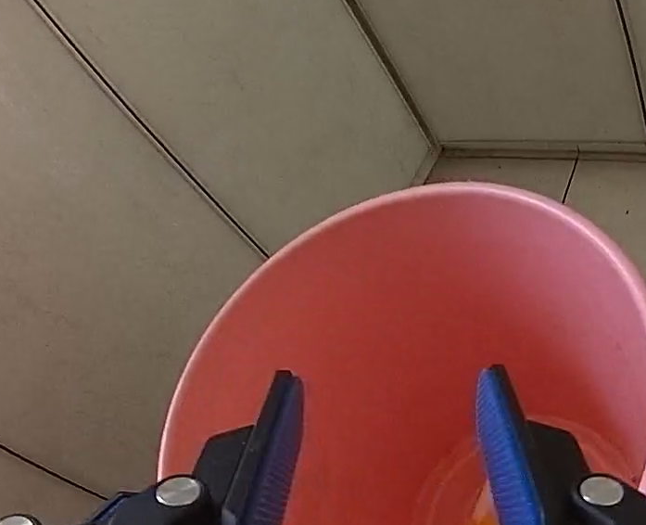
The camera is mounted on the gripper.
From where this photo was taken, how far away is the point at (x=459, y=89)?

approx. 81.8 centimeters

From where this photo was taken, how far away is the point at (x=243, y=377)?

approx. 29.4 centimeters

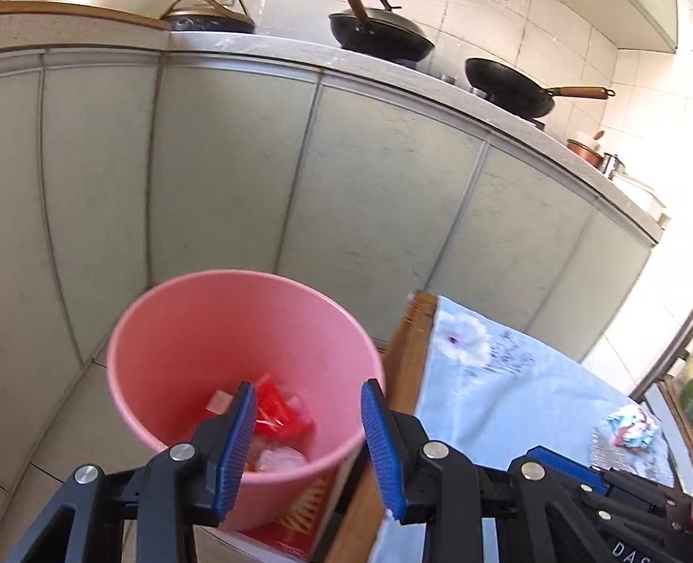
From where this photo was taken, how far away is the point at (x=131, y=299)?

approx. 77.9 centimeters

From where this photo was taken, how far away is the point at (x=296, y=309)?

approx. 34.4 centimeters

